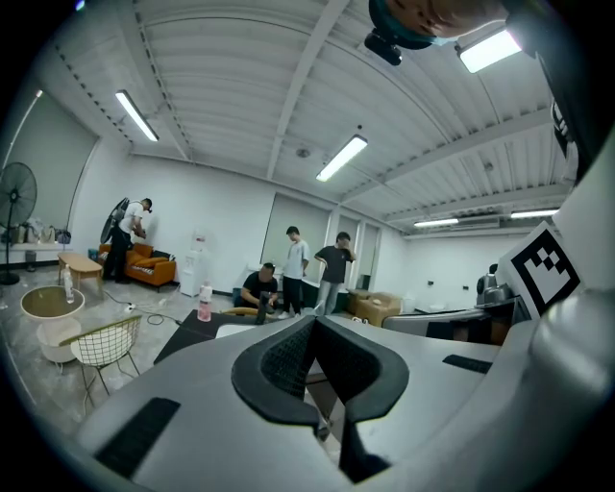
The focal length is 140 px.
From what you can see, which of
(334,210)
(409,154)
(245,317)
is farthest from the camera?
(334,210)

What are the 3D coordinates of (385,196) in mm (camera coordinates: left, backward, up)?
(-1843, -3160, 1160)

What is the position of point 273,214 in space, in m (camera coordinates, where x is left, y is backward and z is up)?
(0.794, -3.154, 0.670)

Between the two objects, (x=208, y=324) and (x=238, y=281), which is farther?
(x=238, y=281)

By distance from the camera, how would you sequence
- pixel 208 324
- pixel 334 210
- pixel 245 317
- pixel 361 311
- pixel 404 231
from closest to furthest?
pixel 208 324 < pixel 245 317 < pixel 361 311 < pixel 334 210 < pixel 404 231

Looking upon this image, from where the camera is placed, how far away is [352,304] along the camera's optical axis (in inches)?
115.72

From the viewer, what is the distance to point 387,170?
2.290m

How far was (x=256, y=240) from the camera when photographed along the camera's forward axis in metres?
2.981

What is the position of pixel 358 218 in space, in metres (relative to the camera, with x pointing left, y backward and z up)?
(-1.436, -4.020, 0.753)

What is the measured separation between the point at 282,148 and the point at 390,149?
5.659ft

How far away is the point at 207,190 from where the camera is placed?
2576 mm

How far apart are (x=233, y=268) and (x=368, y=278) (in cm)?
367.2

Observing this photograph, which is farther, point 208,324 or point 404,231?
point 404,231

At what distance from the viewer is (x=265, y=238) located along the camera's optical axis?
3.086 metres

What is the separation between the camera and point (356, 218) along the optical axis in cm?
399.1

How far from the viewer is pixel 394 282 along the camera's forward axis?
445.2 cm

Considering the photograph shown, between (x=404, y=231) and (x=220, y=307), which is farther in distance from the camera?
(x=404, y=231)

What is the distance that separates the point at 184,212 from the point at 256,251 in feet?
5.689

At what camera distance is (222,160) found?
2541mm

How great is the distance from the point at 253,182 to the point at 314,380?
3.388 metres

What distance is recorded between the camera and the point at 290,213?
3.313 metres

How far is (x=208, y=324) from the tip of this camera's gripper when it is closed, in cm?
74.9

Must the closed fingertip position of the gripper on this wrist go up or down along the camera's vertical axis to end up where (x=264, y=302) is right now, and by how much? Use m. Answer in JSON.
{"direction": "down", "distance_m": 0.266}

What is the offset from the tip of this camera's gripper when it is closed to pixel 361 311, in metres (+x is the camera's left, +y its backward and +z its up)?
(-1.048, -2.553, -1.293)

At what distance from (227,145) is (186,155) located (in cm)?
107.3

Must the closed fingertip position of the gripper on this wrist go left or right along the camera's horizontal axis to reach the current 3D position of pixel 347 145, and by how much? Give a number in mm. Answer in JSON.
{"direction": "right", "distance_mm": 452}

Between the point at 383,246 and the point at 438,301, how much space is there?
233.0 centimetres
